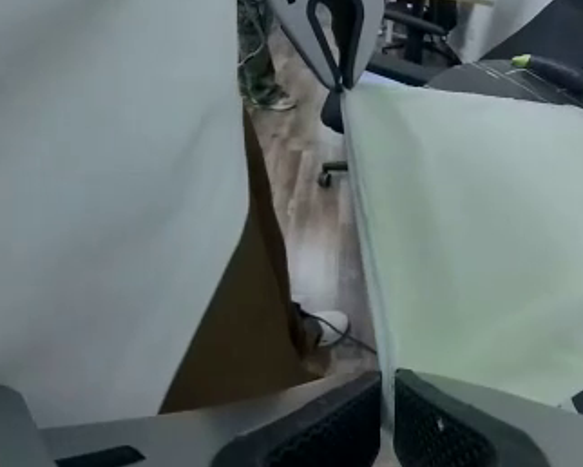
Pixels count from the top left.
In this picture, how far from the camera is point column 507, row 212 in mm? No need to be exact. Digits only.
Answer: 139
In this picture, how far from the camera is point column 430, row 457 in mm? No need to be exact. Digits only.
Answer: 64
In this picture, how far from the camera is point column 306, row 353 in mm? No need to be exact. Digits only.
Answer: 764
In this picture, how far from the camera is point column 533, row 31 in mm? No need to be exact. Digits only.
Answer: 545
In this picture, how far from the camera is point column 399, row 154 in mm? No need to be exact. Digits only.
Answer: 179
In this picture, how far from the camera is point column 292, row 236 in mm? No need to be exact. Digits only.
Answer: 1082
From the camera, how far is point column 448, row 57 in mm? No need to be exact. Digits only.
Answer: 1984
